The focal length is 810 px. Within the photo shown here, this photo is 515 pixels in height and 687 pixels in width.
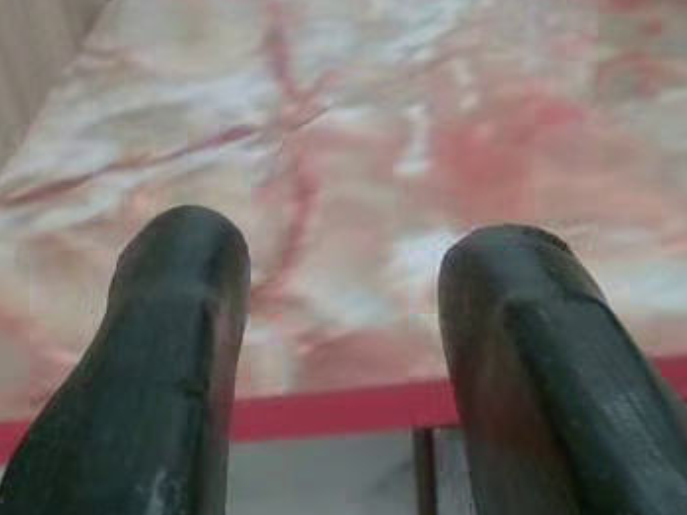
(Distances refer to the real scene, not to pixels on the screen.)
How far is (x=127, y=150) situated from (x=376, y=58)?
0.515 ft

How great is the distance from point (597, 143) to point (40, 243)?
239 mm

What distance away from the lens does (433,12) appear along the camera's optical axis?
0.519 metres

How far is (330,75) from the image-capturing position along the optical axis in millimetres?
445

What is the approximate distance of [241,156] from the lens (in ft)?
1.212

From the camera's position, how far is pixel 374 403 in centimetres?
24.1

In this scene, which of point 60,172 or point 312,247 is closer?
point 312,247

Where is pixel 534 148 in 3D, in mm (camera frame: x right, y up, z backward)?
(82, 47, -352)

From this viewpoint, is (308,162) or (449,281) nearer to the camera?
(449,281)

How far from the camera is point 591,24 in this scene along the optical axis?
1.555ft

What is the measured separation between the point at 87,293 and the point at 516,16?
1.095ft

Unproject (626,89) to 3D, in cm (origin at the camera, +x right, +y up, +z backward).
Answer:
(13.7, 8.2, -39.5)

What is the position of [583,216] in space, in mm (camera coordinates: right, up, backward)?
(88, 16, -303)

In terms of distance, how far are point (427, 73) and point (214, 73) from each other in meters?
0.126

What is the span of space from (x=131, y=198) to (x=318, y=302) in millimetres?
120

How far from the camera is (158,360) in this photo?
0.069 m

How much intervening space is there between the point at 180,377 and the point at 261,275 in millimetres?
221

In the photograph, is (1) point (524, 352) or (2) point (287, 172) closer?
(1) point (524, 352)

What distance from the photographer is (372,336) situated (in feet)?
0.842

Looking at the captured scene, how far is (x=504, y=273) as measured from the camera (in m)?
0.090

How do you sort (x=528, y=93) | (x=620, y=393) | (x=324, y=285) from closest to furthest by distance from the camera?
1. (x=620, y=393)
2. (x=324, y=285)
3. (x=528, y=93)

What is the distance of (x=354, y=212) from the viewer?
320 millimetres

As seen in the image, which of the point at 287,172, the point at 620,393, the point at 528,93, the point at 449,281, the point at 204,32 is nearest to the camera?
the point at 620,393
